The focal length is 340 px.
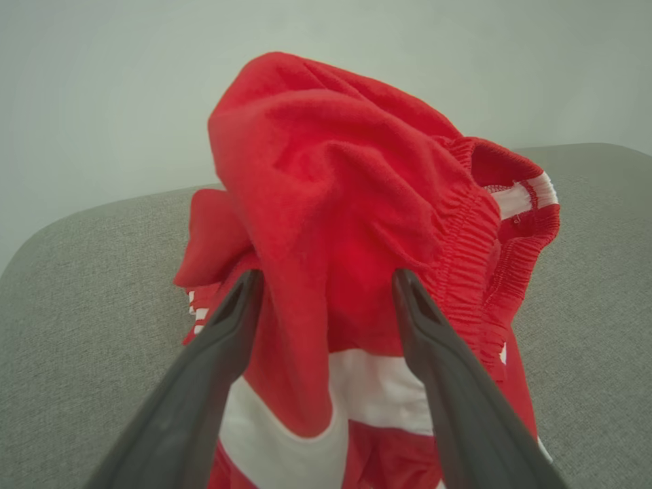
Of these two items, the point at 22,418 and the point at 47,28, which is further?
the point at 47,28

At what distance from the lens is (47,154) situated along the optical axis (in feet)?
1.154

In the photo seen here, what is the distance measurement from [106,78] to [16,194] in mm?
167

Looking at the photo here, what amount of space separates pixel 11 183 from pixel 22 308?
0.808ft

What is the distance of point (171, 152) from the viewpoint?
39.4cm

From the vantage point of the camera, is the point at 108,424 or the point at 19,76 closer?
the point at 108,424

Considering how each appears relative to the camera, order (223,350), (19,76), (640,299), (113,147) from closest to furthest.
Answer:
(223,350)
(640,299)
(19,76)
(113,147)

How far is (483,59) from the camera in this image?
420mm

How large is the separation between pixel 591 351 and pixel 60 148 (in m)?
0.490

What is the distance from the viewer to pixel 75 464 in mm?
130

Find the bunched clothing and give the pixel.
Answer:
(341, 170)

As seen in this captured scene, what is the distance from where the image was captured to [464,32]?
1.289 feet

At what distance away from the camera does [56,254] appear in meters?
0.223

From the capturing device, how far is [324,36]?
36.1cm

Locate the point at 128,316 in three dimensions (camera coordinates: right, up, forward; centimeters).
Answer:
(-10.8, -4.0, 18.2)

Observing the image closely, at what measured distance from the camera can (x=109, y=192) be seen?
39.6 centimetres

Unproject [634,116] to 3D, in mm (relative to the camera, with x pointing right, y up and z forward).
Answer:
(546, 229, 558)

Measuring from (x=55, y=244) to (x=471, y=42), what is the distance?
467 millimetres
